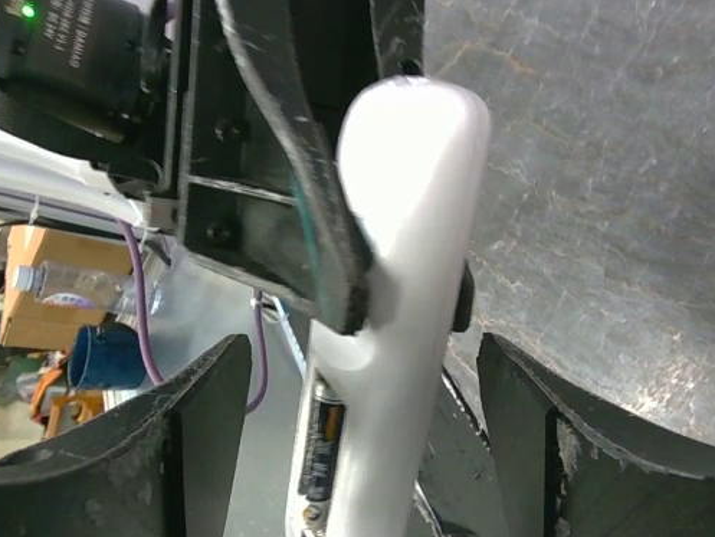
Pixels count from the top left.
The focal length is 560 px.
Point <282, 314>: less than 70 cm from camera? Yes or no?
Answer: yes
